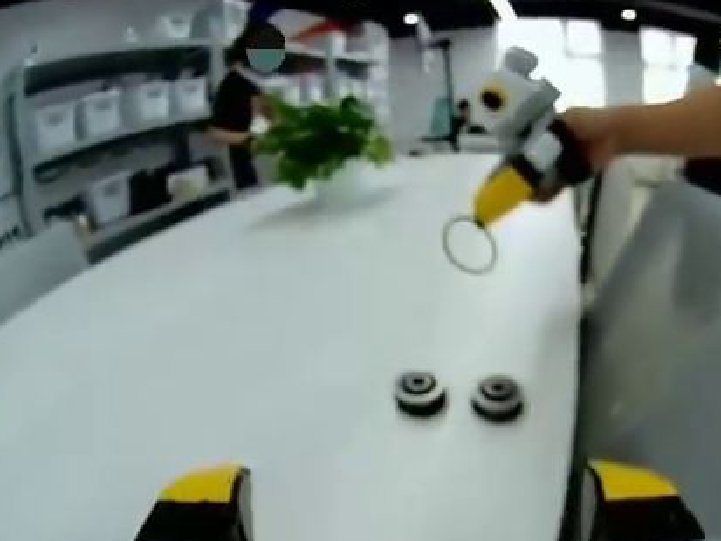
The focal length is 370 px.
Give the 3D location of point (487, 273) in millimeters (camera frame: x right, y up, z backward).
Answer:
(181, -2, -509)

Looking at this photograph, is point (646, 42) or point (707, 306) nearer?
point (707, 306)

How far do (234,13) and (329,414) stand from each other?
9.726ft

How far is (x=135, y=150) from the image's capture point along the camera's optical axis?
2295mm

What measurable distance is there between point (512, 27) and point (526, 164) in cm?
527.8

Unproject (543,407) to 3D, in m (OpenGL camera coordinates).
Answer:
(0.148, -0.112, -0.262)

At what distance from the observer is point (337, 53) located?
10.790 ft

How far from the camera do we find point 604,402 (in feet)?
0.849

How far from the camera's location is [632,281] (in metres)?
0.299

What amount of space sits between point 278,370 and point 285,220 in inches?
24.84

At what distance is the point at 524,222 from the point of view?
2.324 feet

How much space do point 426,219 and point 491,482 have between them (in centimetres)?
63.6

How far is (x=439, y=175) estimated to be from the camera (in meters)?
1.293

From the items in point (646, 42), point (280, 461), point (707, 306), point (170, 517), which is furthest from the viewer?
point (646, 42)

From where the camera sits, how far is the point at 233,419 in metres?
0.303

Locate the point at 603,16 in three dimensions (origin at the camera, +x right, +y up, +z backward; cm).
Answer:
(300.1, 348.6, -325.6)

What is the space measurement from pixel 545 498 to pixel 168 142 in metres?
3.078

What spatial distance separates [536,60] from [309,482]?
403mm

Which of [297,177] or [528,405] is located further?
[297,177]

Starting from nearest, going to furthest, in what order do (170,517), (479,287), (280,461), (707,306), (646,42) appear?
(170,517) → (707,306) → (280,461) → (479,287) → (646,42)

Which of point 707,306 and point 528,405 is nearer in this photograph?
point 707,306

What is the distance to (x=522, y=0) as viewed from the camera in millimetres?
3701

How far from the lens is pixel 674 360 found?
19.4 cm
